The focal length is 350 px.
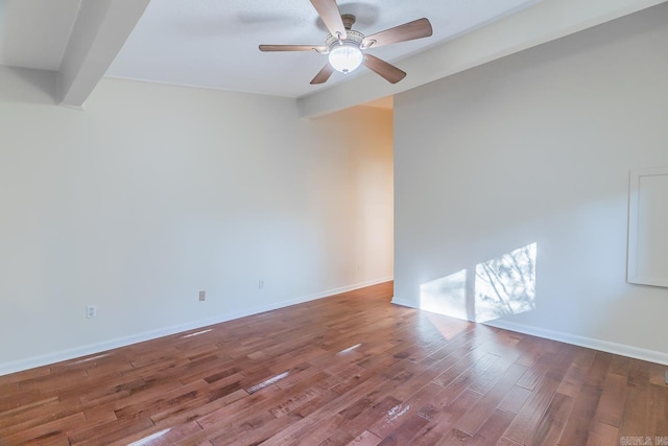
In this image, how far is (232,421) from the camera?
86.0 inches

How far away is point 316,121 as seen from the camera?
4855 millimetres

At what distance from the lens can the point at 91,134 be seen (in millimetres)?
3193

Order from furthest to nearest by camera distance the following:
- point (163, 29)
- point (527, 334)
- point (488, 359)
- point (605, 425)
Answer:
point (527, 334)
point (488, 359)
point (163, 29)
point (605, 425)

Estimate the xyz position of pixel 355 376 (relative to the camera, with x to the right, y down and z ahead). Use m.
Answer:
(0.17, 1.20, 2.72)

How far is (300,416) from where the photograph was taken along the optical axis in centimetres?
223

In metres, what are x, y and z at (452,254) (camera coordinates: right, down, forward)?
(1.40, 0.37, 4.09)

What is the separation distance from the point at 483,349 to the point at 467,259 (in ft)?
3.54

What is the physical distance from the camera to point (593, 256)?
10.2 ft

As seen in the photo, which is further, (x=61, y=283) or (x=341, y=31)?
(x=61, y=283)

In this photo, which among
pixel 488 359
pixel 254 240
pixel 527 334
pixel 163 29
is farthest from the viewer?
pixel 254 240

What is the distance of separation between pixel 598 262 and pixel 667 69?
1617mm

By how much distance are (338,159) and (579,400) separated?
387 centimetres

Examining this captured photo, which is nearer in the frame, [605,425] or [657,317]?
[605,425]

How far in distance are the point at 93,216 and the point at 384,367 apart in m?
2.96

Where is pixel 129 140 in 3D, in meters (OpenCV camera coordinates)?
(-1.99, -0.81, 3.39)

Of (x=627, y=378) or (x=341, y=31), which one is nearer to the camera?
(x=341, y=31)

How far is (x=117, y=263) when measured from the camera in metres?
3.36

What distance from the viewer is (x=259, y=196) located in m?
4.33

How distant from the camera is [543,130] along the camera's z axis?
3346 mm

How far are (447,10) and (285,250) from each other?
320cm

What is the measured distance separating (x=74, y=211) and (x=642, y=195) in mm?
4895

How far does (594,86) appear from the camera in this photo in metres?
3.05
